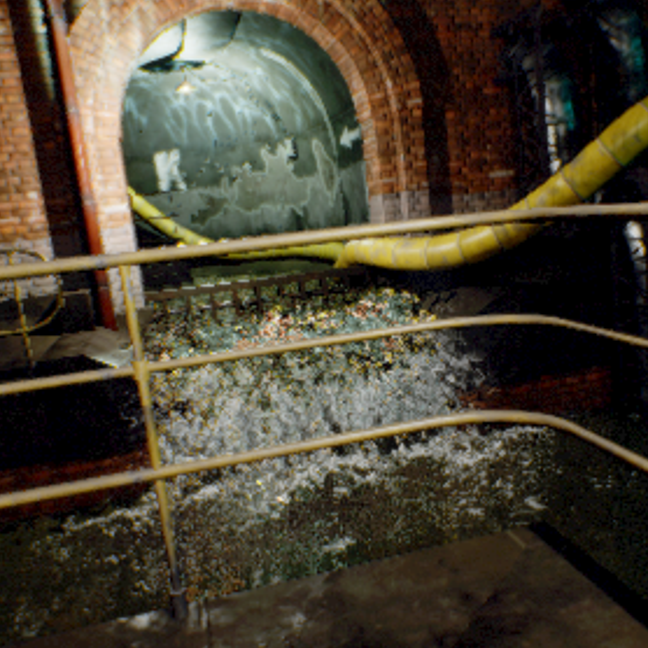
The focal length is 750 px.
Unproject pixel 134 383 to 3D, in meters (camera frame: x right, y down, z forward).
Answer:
(-1.77, 0.57, 7.25)

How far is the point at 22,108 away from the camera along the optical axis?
893 centimetres

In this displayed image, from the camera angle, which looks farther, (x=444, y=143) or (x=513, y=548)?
(x=444, y=143)

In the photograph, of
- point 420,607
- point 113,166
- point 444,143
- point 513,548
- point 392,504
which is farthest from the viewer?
point 444,143

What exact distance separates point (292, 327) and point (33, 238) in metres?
3.42

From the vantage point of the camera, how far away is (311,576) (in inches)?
114

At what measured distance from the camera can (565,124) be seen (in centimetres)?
891

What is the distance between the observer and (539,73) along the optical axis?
8699mm

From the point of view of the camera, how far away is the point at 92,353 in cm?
736

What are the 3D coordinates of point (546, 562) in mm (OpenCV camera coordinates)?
(851, 905, 2742)

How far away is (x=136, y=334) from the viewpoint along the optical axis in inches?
101

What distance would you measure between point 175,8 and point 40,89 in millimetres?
1843

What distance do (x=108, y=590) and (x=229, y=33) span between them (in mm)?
9748

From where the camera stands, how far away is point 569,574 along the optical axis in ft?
8.65

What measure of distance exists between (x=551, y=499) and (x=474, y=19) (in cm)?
624

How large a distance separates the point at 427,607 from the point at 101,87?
807 centimetres

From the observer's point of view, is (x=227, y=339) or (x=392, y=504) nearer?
(x=392, y=504)

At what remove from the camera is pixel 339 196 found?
15372mm

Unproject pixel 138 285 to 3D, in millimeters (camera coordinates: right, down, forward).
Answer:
(-2249, -468, 9480)

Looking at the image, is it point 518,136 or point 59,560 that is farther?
point 518,136

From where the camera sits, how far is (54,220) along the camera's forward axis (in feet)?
30.0

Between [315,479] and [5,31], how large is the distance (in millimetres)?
6104

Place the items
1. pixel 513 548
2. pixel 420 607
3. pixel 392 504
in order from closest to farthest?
pixel 420 607, pixel 513 548, pixel 392 504
